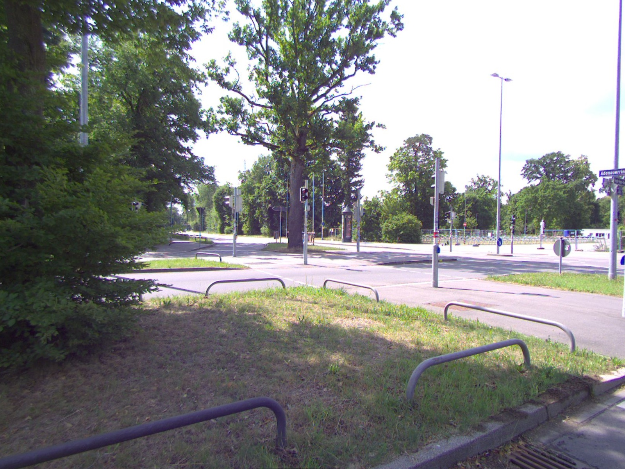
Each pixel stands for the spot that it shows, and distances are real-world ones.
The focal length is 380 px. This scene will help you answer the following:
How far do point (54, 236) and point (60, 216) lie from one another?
235 millimetres

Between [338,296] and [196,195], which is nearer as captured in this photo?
[338,296]

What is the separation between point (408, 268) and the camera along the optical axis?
588 inches

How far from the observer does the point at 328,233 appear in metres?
72.7

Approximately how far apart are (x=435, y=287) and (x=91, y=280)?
846 centimetres

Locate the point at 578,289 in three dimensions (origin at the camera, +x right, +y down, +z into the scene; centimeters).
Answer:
(685, 137, 1019)

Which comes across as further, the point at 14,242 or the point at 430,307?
the point at 430,307

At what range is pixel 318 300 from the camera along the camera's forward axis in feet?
23.8

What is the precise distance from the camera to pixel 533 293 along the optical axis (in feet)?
30.1

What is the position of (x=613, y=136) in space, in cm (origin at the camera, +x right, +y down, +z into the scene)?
(940, -294, 1241)

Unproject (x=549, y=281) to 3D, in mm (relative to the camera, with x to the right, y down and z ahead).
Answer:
(6839, 1322, 11350)

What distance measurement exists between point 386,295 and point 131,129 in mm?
6420

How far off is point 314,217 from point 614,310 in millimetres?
70644

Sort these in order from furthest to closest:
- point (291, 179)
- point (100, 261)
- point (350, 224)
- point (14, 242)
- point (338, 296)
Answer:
1. point (350, 224)
2. point (291, 179)
3. point (338, 296)
4. point (100, 261)
5. point (14, 242)

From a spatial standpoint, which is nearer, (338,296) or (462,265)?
(338,296)

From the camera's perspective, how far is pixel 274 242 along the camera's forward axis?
102 feet

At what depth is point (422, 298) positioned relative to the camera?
331 inches

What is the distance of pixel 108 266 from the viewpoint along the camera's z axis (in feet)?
12.5

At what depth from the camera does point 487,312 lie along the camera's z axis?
22.2 feet

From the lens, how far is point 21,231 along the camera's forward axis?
10.2 feet

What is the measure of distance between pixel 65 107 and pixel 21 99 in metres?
0.35

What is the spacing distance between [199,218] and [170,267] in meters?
21.2

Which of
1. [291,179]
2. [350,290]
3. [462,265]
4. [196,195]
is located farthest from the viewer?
[196,195]
